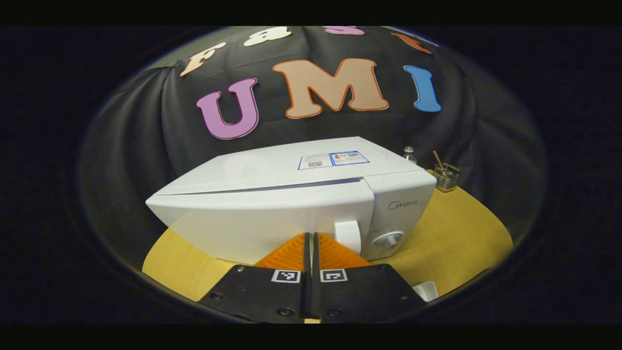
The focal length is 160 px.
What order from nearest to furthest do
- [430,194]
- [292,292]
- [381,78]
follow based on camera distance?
[292,292], [430,194], [381,78]

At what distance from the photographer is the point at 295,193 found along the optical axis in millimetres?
127

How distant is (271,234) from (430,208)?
43.9cm

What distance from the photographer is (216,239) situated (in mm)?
166

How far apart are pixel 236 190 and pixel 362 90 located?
1.633 ft

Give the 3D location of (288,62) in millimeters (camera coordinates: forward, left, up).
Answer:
(364, 71, 423)

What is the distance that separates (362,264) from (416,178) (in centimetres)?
9.8

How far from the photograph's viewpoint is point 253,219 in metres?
0.129

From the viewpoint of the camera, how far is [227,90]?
409 mm

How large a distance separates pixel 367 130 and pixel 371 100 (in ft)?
0.397

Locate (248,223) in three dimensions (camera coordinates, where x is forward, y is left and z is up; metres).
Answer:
(0.133, 0.059, -0.049)

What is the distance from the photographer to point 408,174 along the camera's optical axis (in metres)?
0.129

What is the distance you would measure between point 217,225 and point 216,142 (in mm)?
504

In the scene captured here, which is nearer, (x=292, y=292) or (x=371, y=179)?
(x=292, y=292)

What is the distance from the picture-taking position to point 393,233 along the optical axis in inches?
6.30

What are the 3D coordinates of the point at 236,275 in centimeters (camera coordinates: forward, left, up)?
(6.3, 4.1, -6.1)

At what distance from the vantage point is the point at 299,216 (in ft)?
0.406

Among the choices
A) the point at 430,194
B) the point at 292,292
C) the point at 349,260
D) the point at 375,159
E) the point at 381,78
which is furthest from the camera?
the point at 381,78

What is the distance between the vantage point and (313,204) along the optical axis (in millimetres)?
117

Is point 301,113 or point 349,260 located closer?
point 349,260

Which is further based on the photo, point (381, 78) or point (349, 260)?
point (381, 78)

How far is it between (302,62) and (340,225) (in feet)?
1.726

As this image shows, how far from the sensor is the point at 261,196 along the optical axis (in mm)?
128
